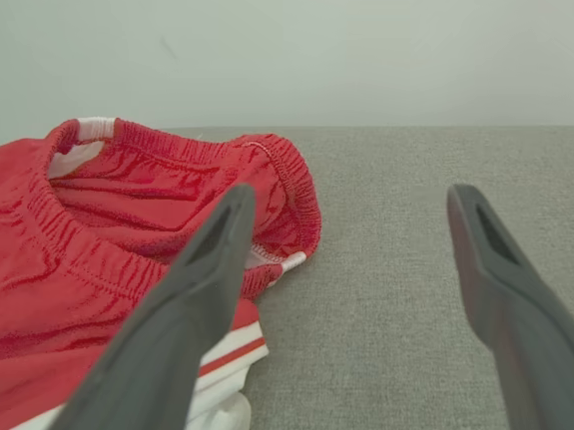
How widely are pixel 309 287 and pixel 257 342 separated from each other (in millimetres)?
57

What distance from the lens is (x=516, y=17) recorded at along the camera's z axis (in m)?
0.48

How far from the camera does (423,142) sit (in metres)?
0.38

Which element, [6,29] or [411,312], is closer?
[411,312]

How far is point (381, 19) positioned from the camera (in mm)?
510

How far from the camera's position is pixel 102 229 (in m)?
0.23

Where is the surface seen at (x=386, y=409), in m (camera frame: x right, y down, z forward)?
(0.042, 0.082, 0.216)

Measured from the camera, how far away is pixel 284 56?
1.827 ft

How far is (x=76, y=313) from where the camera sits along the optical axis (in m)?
0.21

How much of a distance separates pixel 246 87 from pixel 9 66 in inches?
11.69

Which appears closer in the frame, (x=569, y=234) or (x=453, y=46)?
(x=569, y=234)

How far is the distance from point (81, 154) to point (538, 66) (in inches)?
18.87

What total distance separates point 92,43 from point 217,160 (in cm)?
41.2

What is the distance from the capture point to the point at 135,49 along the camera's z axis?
0.58 meters

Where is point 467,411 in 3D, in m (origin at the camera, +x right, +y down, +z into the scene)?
(0.075, 0.082, 0.210)

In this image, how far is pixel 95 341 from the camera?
0.697ft

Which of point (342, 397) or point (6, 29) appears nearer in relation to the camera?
point (342, 397)

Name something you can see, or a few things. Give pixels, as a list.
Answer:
- white-striped hem (217, 362)
